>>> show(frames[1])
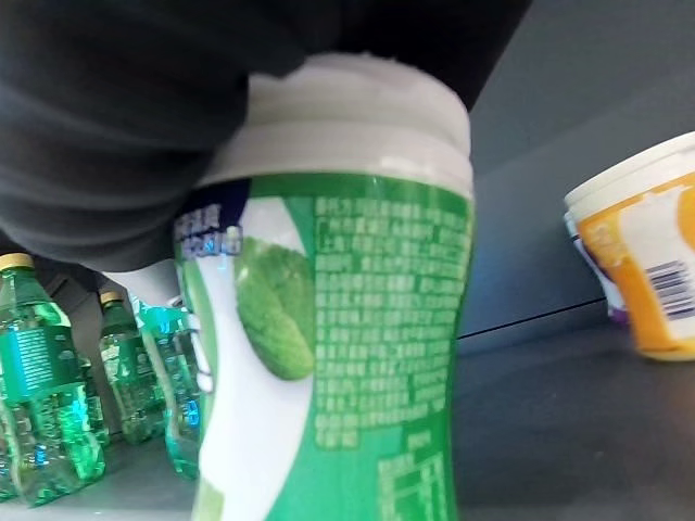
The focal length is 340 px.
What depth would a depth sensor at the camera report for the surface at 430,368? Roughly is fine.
Roughly 63 millimeters.

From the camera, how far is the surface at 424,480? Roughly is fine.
Roughly 61 millimeters.

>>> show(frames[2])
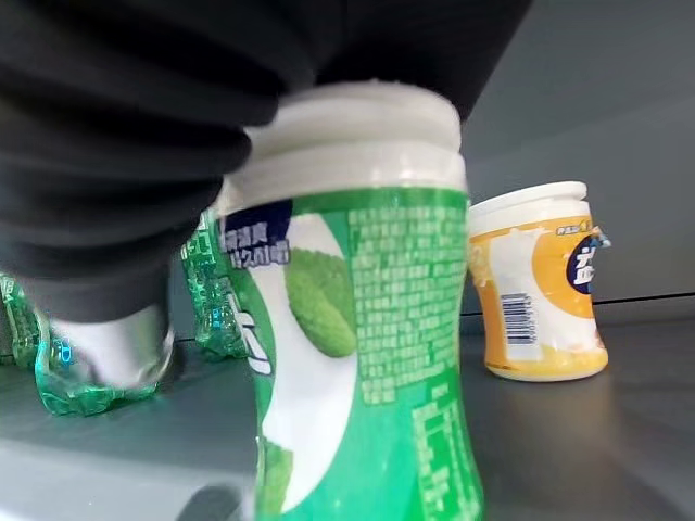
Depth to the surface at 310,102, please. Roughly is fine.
47 millimeters from the camera.

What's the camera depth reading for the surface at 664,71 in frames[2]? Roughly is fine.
It's 249 millimeters away.

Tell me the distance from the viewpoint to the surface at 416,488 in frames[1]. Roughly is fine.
Depth: 60 millimeters.

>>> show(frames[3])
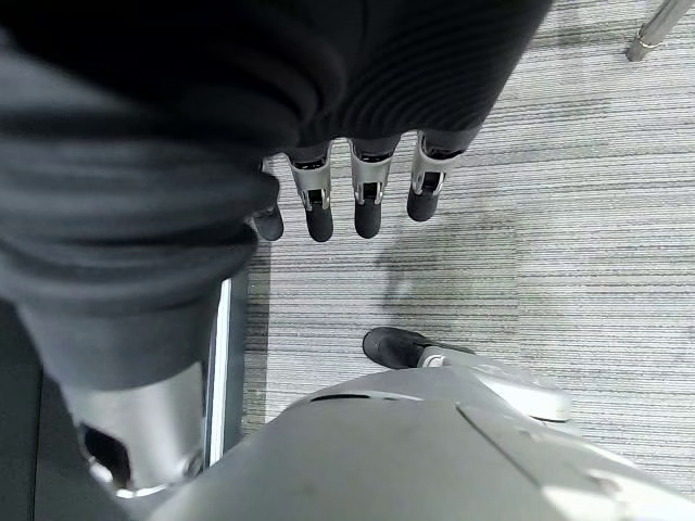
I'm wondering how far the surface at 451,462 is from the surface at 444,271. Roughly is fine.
About 476 millimeters apart.

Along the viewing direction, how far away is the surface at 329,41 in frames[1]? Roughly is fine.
The camera is 49 millimeters from the surface at 329,41 in frames[1].

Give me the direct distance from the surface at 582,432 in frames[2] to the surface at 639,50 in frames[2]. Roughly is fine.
About 303 millimeters apart.

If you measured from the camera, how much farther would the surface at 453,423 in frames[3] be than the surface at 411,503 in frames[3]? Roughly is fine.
Looks like 38 millimeters.

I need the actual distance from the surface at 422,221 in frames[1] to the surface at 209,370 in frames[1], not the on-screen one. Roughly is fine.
They're about 46 millimeters apart.

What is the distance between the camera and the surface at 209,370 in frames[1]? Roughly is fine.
Around 61 millimeters.

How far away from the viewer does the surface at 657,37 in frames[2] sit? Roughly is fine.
About 250 millimeters from the camera.

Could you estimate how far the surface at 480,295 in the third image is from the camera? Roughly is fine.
Roughly 522 millimeters from the viewpoint.

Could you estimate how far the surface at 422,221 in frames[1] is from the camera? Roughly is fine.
Close to 59 millimeters.

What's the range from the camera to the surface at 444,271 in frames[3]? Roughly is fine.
535 millimeters.

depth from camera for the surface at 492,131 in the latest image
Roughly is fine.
Approximately 540 millimeters.

